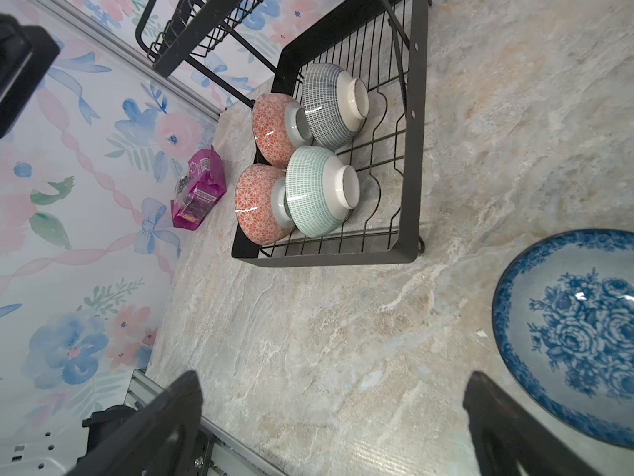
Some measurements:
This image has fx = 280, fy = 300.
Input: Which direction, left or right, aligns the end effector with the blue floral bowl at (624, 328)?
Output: I'd say right.
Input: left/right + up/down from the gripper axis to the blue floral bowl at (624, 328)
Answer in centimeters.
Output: It's 20.3 cm right and 6.0 cm down.
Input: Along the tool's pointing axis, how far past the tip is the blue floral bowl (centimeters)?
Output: About 8.7 cm along the axis.
